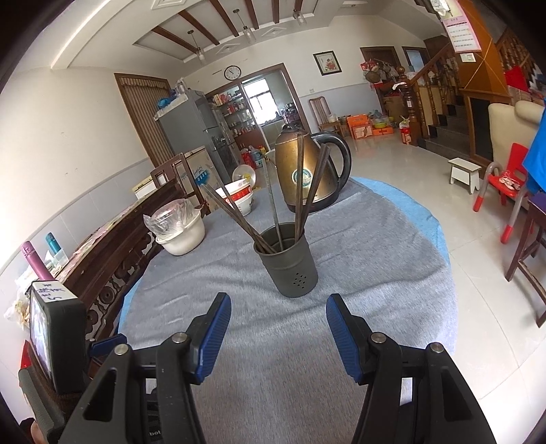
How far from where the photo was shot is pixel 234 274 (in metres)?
0.45

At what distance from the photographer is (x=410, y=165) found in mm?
1901

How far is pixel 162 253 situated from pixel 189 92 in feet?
9.10

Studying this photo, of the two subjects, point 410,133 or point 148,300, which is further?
point 410,133

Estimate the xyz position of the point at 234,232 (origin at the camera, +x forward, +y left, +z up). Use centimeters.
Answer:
(62.3, 12.7, 2.7)

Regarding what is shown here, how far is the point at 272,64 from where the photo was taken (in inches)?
127.84

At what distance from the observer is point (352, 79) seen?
10.945 ft

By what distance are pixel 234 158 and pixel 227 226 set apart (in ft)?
10.32

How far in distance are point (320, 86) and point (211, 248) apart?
4.54 meters

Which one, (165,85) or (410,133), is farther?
(165,85)

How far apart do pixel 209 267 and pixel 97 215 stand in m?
1.61

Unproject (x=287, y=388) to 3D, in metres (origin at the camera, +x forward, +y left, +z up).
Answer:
(0.216, -0.014, -0.183)

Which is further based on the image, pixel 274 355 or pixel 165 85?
pixel 165 85

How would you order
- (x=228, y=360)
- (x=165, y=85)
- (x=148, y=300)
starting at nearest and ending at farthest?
(x=228, y=360) → (x=148, y=300) → (x=165, y=85)

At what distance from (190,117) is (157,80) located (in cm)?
141.4

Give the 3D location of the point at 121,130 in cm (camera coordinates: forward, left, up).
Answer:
(167.7, 179.6, 128.1)

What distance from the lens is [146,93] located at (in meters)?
2.15

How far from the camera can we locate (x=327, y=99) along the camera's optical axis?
143.88 inches

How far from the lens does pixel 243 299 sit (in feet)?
1.24

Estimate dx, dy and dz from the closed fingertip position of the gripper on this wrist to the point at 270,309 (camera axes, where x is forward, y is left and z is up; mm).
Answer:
(208, 11, -77)

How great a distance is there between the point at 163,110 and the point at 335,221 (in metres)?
3.14

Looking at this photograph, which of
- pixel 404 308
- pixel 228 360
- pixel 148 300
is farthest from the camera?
pixel 148 300

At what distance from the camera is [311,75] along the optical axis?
3373mm

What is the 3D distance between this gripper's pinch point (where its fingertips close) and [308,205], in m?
0.17

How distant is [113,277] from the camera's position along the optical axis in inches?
21.29

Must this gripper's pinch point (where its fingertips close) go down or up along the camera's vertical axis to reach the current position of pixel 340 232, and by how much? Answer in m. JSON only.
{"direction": "up", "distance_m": 0.056}

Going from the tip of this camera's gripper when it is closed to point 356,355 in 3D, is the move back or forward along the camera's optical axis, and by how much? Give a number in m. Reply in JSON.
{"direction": "back", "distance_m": 0.054}
